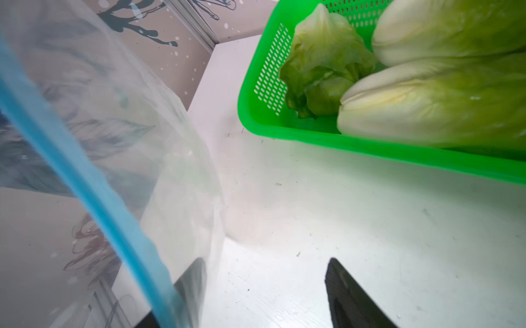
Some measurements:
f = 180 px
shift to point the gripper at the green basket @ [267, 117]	0.4 cm right / 0.8 cm up
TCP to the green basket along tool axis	26.1 cm
